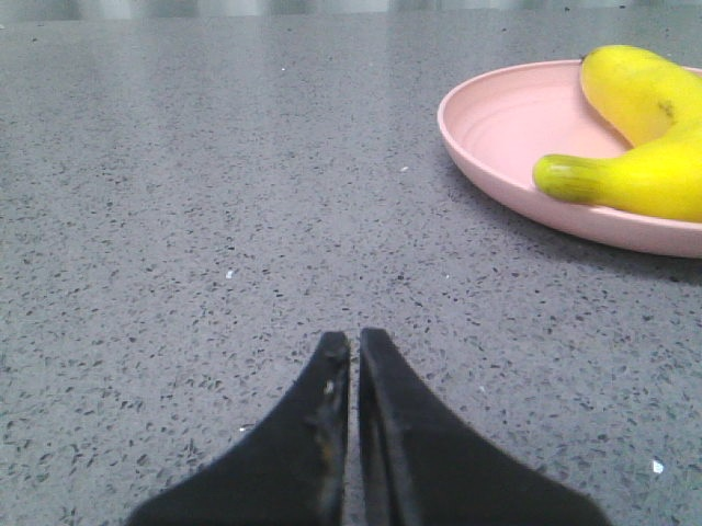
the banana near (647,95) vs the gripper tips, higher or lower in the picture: higher
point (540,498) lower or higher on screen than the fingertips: lower
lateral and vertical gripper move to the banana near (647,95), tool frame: right by 150 mm, then up by 44 mm
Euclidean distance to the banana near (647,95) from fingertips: 238 mm
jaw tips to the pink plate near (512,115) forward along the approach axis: 238 mm
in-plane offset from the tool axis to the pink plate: right by 102 mm, then up by 28 mm
